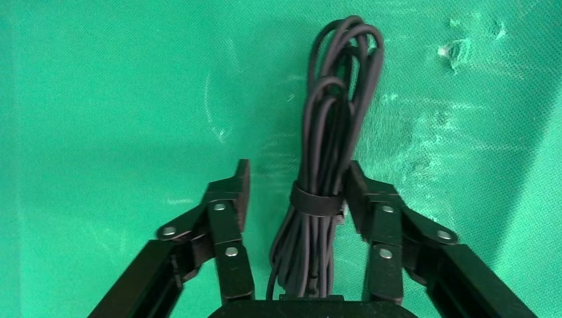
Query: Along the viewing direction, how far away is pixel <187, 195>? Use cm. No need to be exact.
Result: approx. 19 centimeters
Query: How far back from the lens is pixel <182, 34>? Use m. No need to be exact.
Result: approx. 0.17 meters
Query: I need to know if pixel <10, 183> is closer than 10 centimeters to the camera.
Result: no
